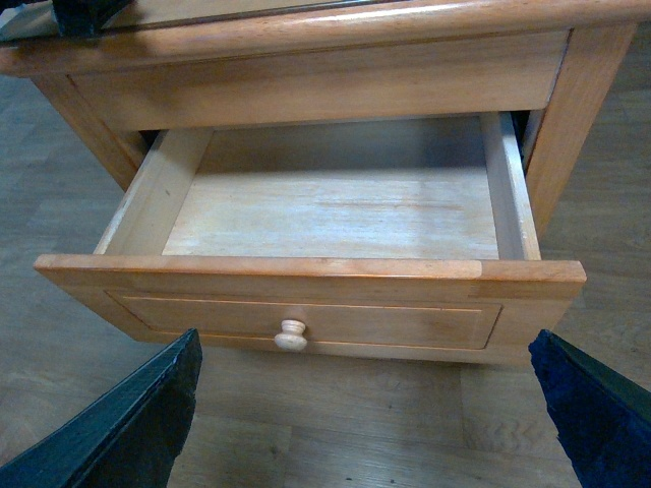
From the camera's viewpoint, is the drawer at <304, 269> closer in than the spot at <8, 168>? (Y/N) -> Y
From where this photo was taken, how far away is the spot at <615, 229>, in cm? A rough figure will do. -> 67 cm
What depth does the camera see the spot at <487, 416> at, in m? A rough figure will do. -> 0.54 m
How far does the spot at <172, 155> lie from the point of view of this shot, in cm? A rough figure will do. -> 42 cm
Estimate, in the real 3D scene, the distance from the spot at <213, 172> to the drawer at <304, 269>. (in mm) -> 271 mm
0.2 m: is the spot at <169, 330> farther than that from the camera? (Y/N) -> Y
